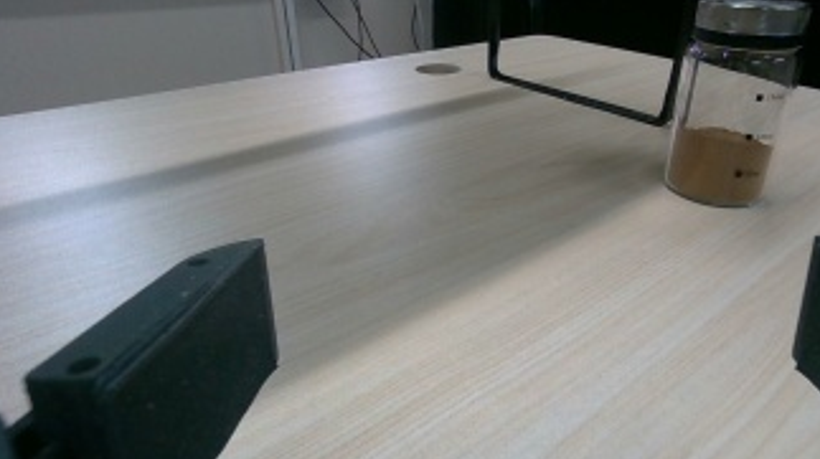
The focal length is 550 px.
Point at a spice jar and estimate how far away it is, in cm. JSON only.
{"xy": [742, 62], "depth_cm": 28.0}
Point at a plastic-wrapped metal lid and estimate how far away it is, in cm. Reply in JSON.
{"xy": [752, 16], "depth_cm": 26.9}
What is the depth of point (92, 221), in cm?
28.4
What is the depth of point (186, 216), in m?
0.29
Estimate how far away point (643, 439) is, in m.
0.17
